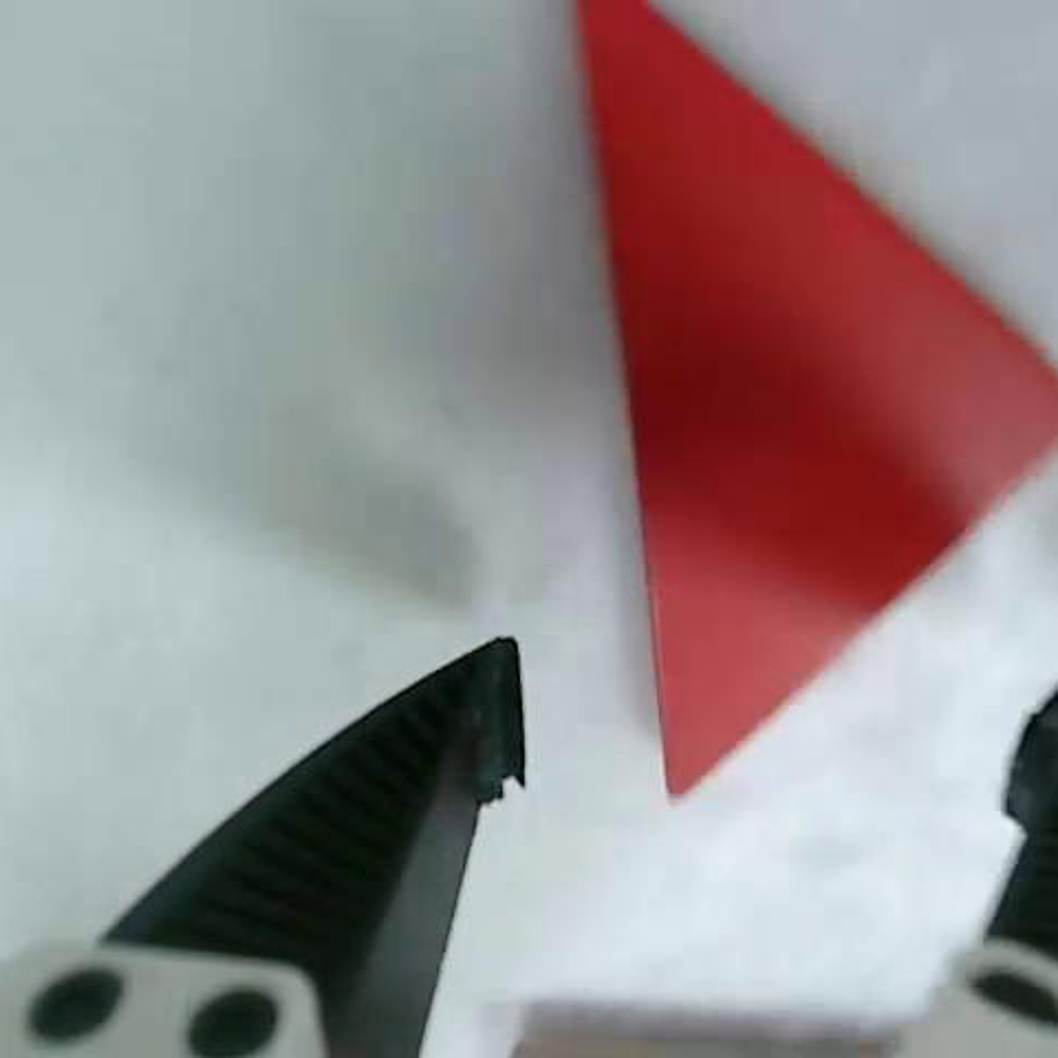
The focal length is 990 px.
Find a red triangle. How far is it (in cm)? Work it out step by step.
Position in the image: (785, 441)
Endpoints: (628, 396), (1036, 349)
Apparent size = sqrt((1036 - 628)^2 + (396 - 349)^2) = 411 px
True size ≈ 4.7 cm
Depth = focal length * true size / apparent size = 990 * 4.7 / 411 = 11.3 cm
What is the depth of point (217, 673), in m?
0.14
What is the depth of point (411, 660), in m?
0.14
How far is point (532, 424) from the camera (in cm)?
12.3
